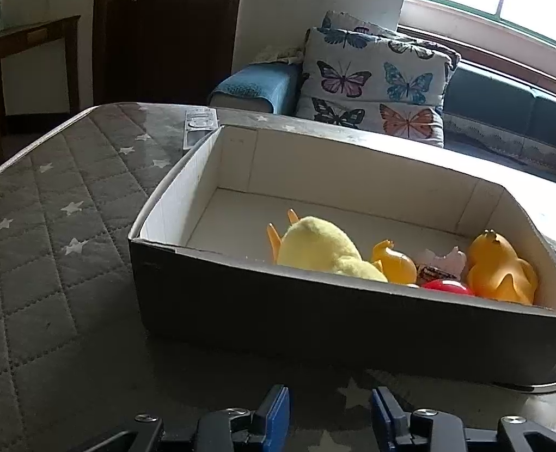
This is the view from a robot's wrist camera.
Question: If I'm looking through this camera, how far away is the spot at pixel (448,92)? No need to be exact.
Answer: 173 cm

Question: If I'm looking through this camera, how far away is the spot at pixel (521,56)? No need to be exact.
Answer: 212 cm

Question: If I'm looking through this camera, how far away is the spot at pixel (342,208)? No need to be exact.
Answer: 39 cm

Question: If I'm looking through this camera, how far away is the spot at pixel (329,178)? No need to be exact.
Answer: 38 cm

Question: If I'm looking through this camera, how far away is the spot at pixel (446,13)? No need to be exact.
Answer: 215 cm

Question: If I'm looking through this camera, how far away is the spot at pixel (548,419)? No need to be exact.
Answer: 20 cm

